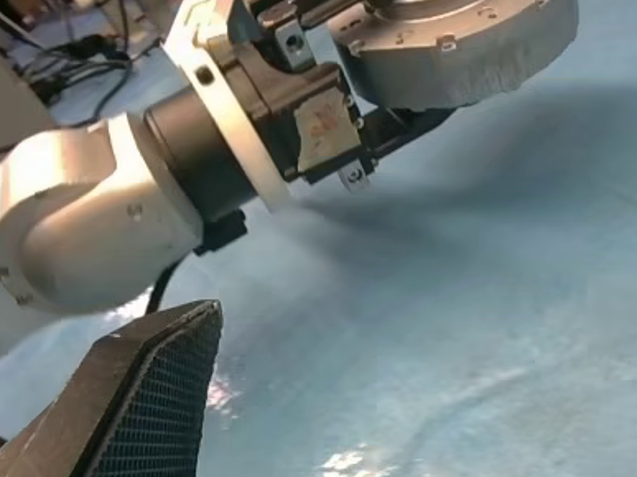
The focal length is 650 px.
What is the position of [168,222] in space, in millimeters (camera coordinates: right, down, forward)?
(-49, -5, 216)

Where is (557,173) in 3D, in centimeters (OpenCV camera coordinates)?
(9.7, -2.7, 25.8)

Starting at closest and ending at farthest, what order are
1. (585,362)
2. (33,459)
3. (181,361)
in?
(33,459) < (181,361) < (585,362)

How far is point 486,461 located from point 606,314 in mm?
59

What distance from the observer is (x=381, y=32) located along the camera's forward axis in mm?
215

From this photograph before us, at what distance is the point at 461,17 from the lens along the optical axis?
20.7cm

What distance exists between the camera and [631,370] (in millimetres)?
176

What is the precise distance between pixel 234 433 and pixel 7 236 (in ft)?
0.339

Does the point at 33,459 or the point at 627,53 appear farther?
the point at 627,53

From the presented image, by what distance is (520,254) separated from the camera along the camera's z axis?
234 millimetres

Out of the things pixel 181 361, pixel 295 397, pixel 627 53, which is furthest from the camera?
pixel 627 53

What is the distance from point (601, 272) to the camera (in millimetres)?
208

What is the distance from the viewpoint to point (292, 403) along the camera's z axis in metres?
0.237

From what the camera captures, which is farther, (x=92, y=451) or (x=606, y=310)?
(x=606, y=310)

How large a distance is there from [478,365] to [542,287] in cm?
3.7

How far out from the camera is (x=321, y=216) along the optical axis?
32.9cm

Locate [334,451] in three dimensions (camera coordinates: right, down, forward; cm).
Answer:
(0.5, 7.0, 21.1)

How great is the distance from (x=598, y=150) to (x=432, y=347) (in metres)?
0.110

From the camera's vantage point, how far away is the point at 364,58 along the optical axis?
215 mm

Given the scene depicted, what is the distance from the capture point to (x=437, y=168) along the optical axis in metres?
0.305

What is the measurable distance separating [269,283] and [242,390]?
64 mm

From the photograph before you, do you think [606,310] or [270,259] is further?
[270,259]

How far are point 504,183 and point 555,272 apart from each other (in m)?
0.063
